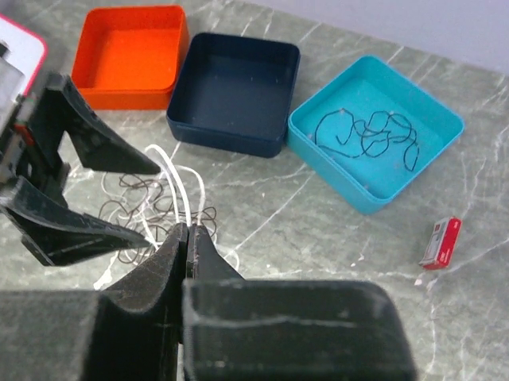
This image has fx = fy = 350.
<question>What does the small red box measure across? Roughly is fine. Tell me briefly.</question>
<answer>Maybe 0.03 m.</answer>
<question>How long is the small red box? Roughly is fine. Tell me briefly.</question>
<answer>Roughly 0.07 m.</answer>
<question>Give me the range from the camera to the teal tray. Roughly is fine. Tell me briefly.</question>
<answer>0.52 m.</answer>
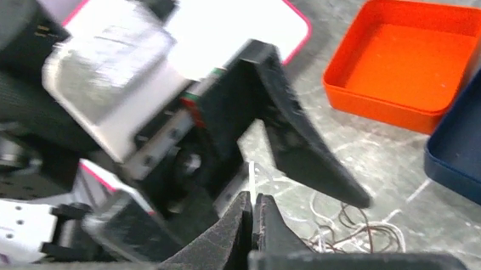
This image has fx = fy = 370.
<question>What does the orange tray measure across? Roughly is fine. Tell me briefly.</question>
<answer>Maybe 0.19 m.</answer>
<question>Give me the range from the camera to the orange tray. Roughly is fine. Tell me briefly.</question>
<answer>0.58 m.</answer>
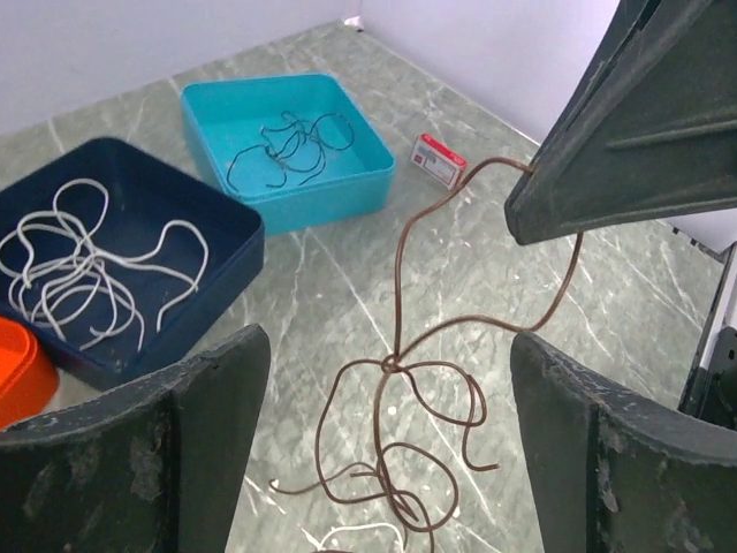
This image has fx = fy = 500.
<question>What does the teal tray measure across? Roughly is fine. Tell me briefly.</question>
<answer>Maybe 0.20 m.</answer>
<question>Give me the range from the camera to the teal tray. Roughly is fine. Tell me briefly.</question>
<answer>0.50 m.</answer>
